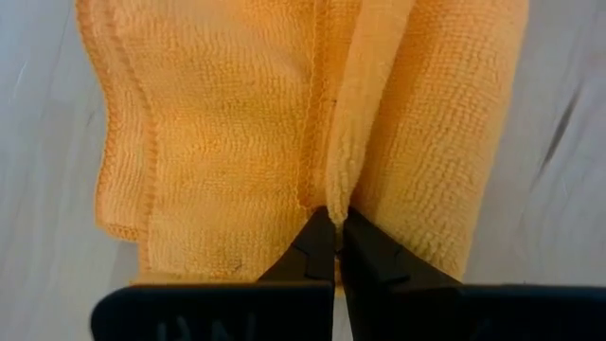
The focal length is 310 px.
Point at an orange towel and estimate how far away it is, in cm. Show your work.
Position in the image: (295, 105)
Opposite edges: (106, 140), (497, 140)
Span in pixels = 497 − 106 = 391 px
True span ≈ 13.0 cm
Depth = focal length × true span ÷ span in pixels = 310 × 13.0 ÷ 391 = 10.3 cm
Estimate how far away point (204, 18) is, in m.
0.103
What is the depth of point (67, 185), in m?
0.114
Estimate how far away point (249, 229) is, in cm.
10.5
